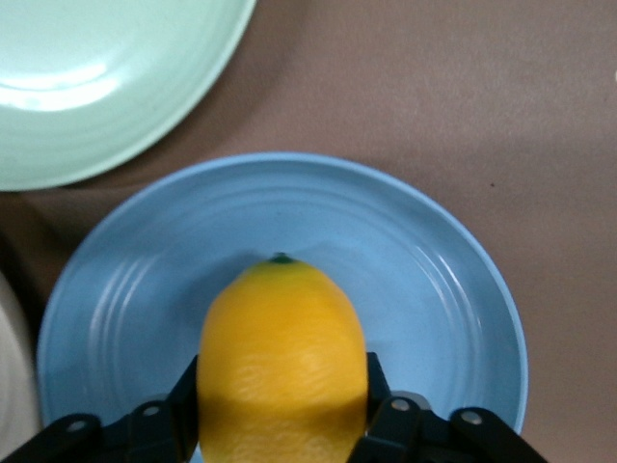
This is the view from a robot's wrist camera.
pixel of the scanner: Not visible.
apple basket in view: 0.
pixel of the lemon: (281,370)
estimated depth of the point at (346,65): 150 millimetres.
